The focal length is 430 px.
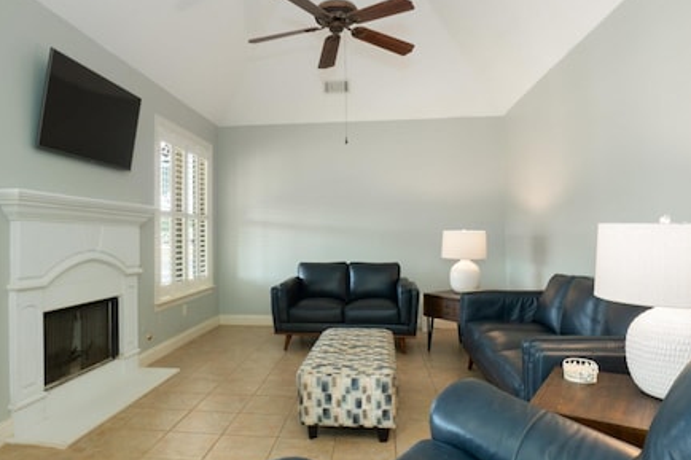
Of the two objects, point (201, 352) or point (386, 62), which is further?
point (386, 62)

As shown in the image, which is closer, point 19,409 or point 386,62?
point 19,409

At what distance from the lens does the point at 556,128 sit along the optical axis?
3.98 m

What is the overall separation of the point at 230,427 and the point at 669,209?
9.53 ft

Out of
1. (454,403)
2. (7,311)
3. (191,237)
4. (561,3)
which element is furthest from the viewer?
(191,237)

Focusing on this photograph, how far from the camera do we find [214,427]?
2.69m

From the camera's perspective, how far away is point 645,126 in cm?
272

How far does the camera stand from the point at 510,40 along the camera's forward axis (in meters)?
4.13

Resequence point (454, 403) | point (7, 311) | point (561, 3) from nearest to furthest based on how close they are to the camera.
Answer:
point (454, 403)
point (7, 311)
point (561, 3)

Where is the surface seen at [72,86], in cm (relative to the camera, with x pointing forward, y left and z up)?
(284, 187, 98)

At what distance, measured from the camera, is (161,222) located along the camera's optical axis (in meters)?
4.35

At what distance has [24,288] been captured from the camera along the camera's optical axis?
8.17ft

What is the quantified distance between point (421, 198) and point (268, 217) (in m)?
2.04

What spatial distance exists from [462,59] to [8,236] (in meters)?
4.79

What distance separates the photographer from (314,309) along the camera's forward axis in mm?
4464

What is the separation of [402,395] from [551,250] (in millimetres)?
2017

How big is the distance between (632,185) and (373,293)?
283 centimetres

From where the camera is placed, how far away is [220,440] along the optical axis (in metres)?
2.53

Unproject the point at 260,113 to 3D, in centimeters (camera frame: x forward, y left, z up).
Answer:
(570, 116, 155)

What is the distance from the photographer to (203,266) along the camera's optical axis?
213 inches

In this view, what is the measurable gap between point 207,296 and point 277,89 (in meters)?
2.79

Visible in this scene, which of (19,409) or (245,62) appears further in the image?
(245,62)

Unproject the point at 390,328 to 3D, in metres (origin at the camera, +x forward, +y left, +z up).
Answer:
(4.38, -0.44, -0.99)
